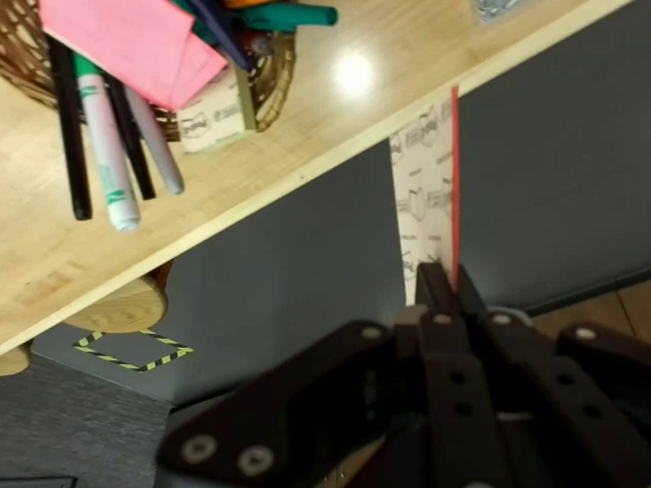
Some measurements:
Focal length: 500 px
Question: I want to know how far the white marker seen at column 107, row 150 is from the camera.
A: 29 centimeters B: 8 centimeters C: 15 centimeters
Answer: A: 29 centimeters

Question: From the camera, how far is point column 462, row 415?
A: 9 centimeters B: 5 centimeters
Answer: A: 9 centimeters

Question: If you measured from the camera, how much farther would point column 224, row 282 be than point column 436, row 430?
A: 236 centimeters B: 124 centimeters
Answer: A: 236 centimeters

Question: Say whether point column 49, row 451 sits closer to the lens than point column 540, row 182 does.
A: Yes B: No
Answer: B: No

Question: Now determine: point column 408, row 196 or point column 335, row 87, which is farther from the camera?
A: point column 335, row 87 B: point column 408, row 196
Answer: A: point column 335, row 87

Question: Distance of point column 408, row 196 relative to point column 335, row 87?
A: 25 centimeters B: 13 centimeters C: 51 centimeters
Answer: A: 25 centimeters

